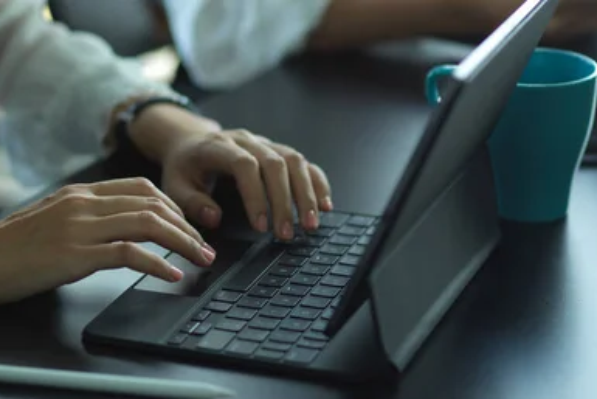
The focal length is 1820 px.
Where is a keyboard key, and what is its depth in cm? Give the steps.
Pixel: (253, 269)
Opposite edges: (225, 289), (281, 247)
Apparent size = √((281 - 225)² + (289 - 247)²) = 70 px
Physical size ≈ 4.1 cm
Distance = focal length × physical size / apparent size = 1820 × 4.1 / 70 = 106.6 cm
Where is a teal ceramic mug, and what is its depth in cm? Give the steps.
Pixel: (540, 132)
Opposite edges: (523, 221), (555, 50)
Apparent size = √((555 - 523)² + (221 - 50)²) = 174 px
Physical size ≈ 10.8 cm
Distance = focal length × physical size / apparent size = 1820 × 10.8 / 174 = 113.0 cm
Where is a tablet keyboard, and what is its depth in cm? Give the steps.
Pixel: (282, 295)
Opposite edges: (205, 351), (376, 222)
Apparent size = √((376 - 205)² + (351 - 222)²) = 214 px
Physical size ≈ 12.0 cm
Distance = focal length × physical size / apparent size = 1820 × 12.0 / 214 = 102.1 cm
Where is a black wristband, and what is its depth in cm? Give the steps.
Pixel: (149, 103)
Opposite edges: (118, 114), (189, 101)
Apparent size = √((189 - 118)² + (114 - 101)²) = 72 px
Physical size ≈ 5.3 cm
Distance = focal length × physical size / apparent size = 1820 × 5.3 / 72 = 134.0 cm
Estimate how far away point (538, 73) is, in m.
1.194
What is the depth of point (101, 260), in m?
1.028
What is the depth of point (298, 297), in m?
1.024
